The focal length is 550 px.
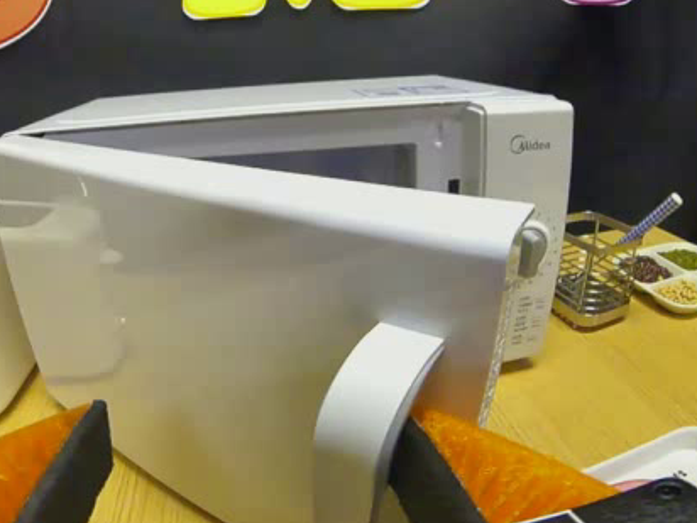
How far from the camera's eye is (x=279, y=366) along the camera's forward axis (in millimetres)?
175

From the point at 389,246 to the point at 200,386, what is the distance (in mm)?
115

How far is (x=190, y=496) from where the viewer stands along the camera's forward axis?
0.878ft

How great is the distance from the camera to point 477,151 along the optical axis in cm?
33.7

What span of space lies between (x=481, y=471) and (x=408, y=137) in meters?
0.274

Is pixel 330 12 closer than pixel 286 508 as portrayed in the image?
No

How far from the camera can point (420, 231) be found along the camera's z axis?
0.133 metres

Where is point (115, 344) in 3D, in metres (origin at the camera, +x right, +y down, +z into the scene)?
(-0.105, 0.047, 0.232)

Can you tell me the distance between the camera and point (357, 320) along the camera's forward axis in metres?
0.151

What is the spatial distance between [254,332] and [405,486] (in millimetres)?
75

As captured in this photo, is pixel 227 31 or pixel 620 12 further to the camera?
pixel 620 12

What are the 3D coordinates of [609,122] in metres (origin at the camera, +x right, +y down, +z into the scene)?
(0.425, -0.228, 0.766)

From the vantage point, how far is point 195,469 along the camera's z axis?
244 millimetres

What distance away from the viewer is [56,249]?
0.756 ft

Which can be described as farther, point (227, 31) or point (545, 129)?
point (227, 31)

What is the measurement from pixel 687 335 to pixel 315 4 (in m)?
0.620

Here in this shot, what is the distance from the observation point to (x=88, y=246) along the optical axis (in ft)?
0.691
